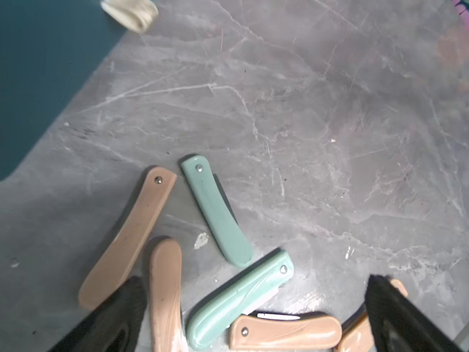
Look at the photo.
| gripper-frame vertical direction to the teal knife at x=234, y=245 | down |
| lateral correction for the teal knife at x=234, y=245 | left |
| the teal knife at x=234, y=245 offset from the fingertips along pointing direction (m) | 0.091 |
